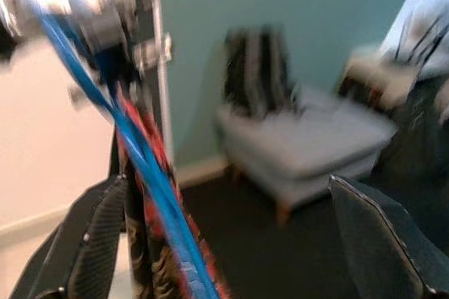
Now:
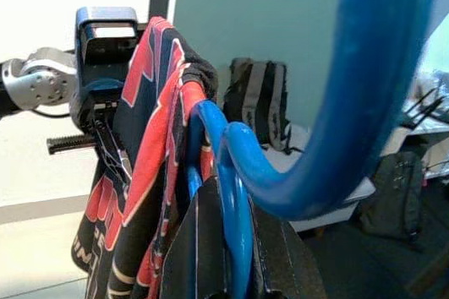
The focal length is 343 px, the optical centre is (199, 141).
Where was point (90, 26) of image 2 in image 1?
moved
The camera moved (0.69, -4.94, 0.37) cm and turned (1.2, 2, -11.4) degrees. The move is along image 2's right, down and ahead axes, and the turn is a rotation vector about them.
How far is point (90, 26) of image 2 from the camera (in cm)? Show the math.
Same point in image 1: it moved, so can't triangulate
Estimated depth ≈ 27.5 cm
